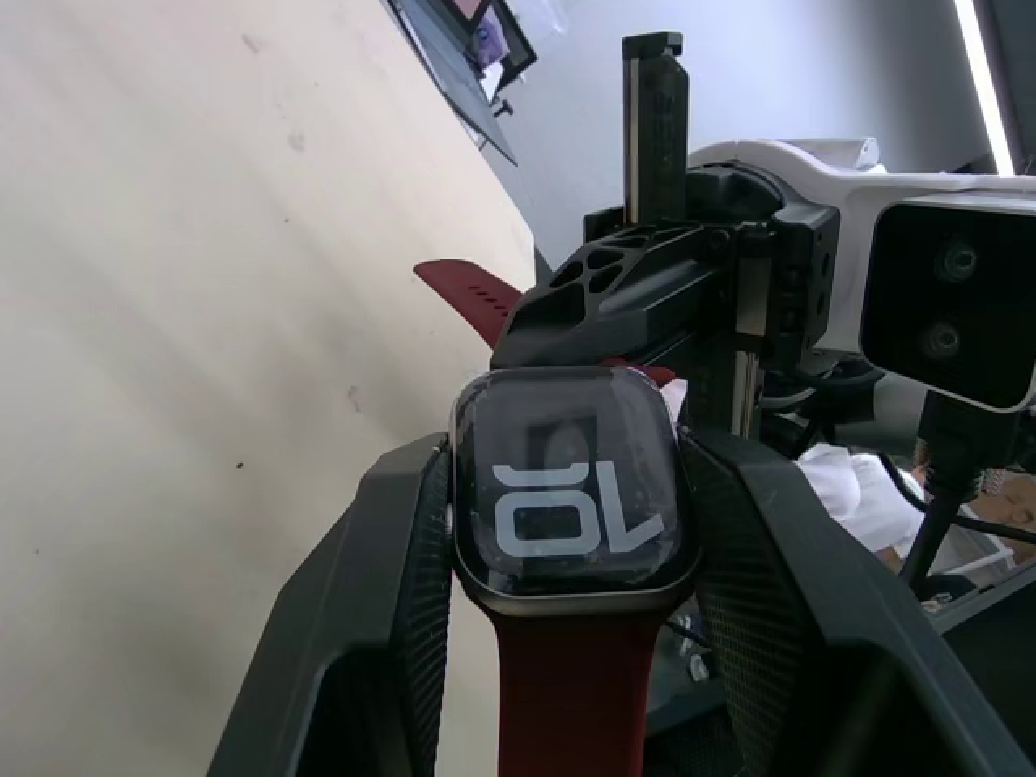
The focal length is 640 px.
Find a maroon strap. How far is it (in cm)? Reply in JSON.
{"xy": [573, 672], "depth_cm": 8.6}
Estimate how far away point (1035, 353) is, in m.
0.126
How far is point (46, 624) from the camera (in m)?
0.099
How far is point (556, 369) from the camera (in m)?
0.106
